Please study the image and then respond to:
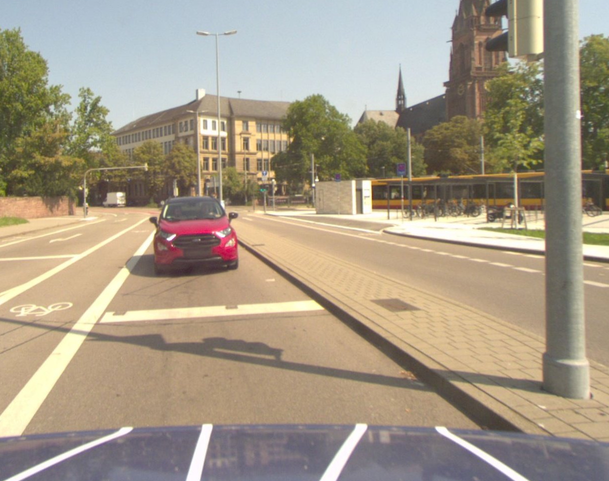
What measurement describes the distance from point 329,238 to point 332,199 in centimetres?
2182

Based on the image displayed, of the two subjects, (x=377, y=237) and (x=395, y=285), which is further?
(x=377, y=237)

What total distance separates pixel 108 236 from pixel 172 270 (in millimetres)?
13936

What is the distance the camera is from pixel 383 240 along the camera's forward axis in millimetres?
16947

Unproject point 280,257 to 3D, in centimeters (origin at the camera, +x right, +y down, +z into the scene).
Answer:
(-66, 41, 1110)

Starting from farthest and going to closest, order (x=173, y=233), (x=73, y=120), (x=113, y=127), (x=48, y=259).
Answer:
(x=113, y=127), (x=73, y=120), (x=48, y=259), (x=173, y=233)

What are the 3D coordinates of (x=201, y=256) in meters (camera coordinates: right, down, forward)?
(-2.09, 0.33, 8.98)

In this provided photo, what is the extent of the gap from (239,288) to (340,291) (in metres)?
1.83

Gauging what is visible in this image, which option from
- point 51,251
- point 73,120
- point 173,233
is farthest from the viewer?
point 73,120

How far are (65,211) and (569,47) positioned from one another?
178ft

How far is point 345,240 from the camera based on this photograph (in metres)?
16.7

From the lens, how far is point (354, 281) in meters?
8.14

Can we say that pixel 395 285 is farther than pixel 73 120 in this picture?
No

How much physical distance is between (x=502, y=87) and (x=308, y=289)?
69.8 meters

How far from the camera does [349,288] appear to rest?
25.0 ft

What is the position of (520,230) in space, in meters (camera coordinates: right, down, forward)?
(8.72, -0.53, 21.56)

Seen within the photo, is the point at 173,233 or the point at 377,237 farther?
the point at 377,237

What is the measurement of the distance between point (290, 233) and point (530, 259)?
931 centimetres

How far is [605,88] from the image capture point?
6232 centimetres

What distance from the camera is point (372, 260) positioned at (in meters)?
11.5

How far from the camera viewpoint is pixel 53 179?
145 feet

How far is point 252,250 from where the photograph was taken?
40.8ft

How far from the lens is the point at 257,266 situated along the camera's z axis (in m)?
10.5
